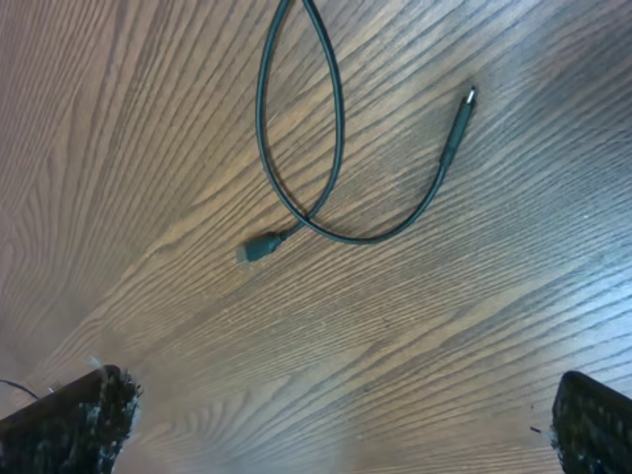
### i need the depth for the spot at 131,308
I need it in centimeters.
45.8 centimeters.

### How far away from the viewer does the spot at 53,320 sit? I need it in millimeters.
566 millimeters.

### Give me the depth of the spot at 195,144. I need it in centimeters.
30.6 centimeters.

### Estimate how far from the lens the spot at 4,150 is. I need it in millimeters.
429 millimeters.

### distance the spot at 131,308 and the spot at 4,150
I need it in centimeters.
19.1 centimeters.

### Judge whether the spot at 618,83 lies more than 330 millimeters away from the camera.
No.

